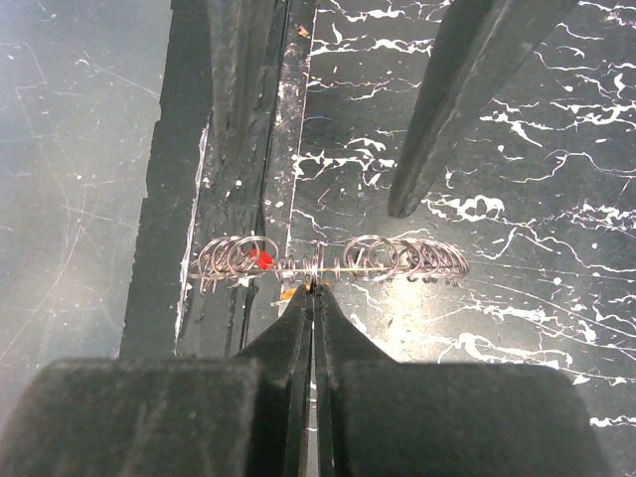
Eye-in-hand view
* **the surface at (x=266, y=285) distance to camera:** 381 mm.
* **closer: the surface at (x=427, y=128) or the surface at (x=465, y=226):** The surface at (x=427, y=128).
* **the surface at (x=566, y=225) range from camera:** 365 mm.
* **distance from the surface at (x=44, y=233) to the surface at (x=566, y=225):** 517 mm.
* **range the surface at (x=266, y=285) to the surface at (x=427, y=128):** 298 mm.
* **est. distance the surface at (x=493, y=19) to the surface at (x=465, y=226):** 306 mm.
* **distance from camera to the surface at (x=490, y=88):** 93 mm.
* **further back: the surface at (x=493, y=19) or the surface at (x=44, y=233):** The surface at (x=44, y=233).
